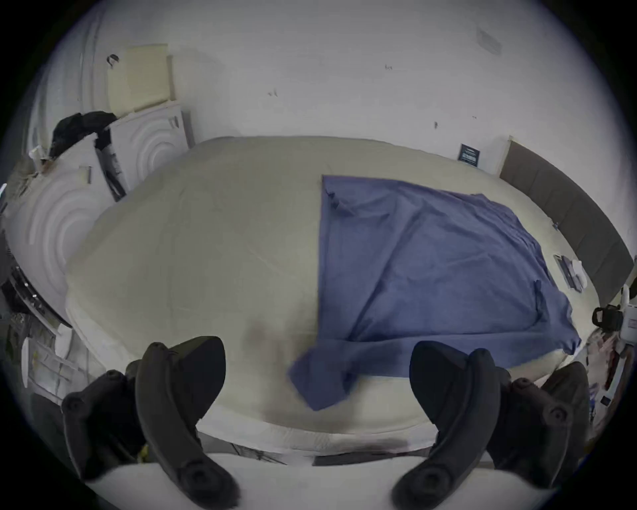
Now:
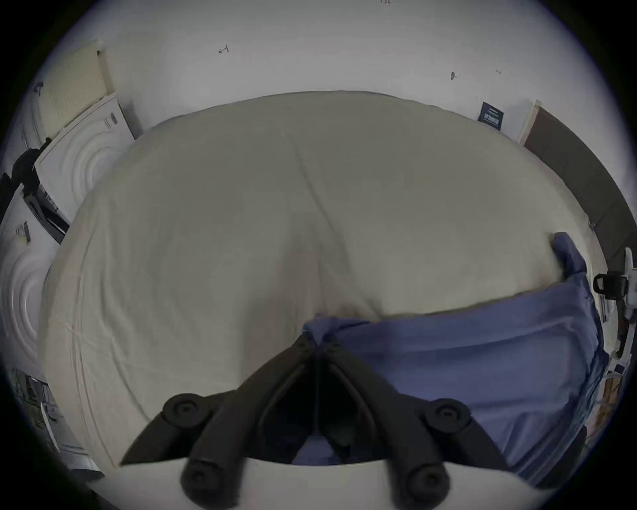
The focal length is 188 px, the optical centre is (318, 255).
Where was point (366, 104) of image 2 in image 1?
[370, 149]
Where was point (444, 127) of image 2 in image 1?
[419, 163]
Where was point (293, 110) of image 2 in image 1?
[324, 149]
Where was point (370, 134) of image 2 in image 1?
[369, 166]
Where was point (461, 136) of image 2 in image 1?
[431, 169]
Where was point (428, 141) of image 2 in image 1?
[403, 170]
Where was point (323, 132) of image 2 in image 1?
[344, 163]
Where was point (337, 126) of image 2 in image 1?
[351, 160]
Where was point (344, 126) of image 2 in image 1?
[355, 161]
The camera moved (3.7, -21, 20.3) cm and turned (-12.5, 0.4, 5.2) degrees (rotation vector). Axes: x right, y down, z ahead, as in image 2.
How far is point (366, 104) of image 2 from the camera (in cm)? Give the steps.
In image 1: (370, 149)
Lens distortion: too large to triangulate
Estimated depth ≈ 42.4 cm
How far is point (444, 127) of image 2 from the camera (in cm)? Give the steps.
In image 1: (419, 163)
Lens distortion: too large to triangulate
Estimated depth ≈ 36.0 cm
